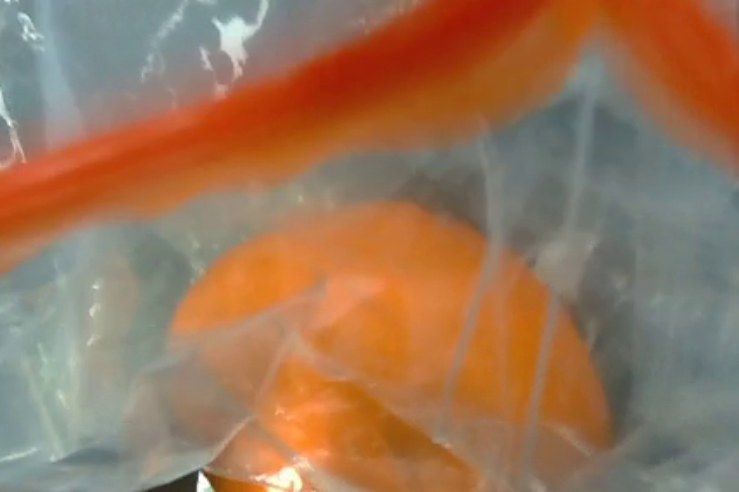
Distance from the claw tips to the orange ball seen at (387, 382) is estimated at 52 mm.
